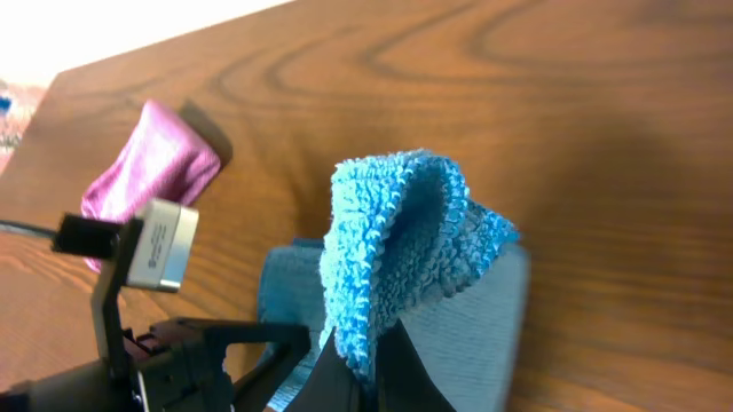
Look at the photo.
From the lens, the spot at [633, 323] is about 6.7 in away.
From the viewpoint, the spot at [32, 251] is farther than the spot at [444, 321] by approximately 11.0 in.
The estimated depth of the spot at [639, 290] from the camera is 6.8 in.
